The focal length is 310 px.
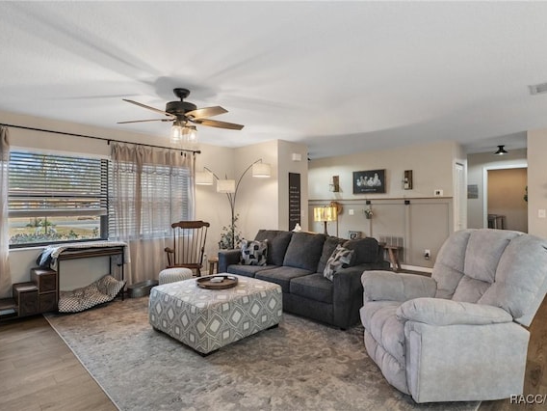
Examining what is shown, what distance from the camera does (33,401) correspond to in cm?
214

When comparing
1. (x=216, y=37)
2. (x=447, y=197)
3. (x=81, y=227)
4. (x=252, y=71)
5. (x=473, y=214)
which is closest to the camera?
(x=216, y=37)

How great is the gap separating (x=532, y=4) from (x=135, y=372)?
3.74 meters

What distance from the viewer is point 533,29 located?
209 cm

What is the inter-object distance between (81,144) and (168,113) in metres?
2.22

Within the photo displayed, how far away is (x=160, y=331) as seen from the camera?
10.7 ft

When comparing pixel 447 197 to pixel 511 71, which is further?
pixel 447 197

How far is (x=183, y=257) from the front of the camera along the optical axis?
214 inches

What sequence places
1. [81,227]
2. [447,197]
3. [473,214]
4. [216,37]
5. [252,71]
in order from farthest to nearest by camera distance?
[473,214] → [447,197] → [81,227] → [252,71] → [216,37]

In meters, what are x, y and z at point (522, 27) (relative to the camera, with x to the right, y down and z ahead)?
(1.68, -1.20, 2.07)

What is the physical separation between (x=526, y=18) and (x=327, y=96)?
174 centimetres

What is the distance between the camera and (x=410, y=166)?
20.7 ft

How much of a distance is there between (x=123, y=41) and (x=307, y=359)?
291 centimetres

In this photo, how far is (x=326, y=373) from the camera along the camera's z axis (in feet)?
7.95

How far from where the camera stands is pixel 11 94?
10.7 feet

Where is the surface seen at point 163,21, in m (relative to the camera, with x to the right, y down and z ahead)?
(-0.72, -1.20, 2.01)

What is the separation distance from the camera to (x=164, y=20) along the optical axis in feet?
6.57

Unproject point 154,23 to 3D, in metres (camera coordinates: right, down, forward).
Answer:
(-0.79, -1.20, 2.03)

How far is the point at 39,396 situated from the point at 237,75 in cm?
295

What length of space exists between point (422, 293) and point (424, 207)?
12.9 feet

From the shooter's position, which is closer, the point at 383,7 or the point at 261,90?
the point at 383,7

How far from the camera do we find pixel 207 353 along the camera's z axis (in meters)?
2.71

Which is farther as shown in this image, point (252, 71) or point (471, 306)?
point (252, 71)
